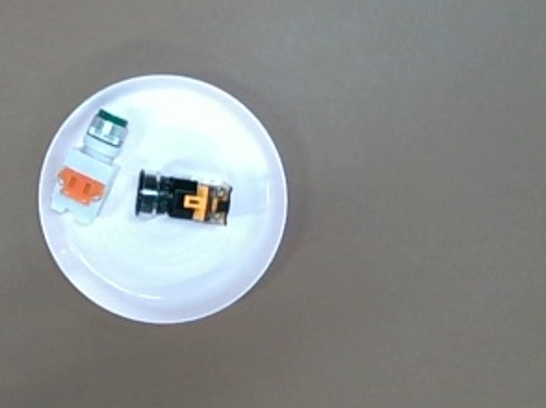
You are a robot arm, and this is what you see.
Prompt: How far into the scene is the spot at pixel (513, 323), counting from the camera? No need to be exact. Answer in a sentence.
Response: The depth of the spot at pixel (513, 323) is 565 mm.

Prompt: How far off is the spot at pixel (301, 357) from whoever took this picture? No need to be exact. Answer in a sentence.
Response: The camera sees the spot at pixel (301, 357) at a depth of 560 mm.

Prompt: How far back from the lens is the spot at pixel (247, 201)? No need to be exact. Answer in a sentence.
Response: The depth of the spot at pixel (247, 201) is 543 mm.

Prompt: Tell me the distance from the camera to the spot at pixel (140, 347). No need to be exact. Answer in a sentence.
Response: The range from the camera to the spot at pixel (140, 347) is 553 mm.

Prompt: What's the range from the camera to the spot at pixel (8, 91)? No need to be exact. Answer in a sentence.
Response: From the lens, the spot at pixel (8, 91) is about 529 mm away.

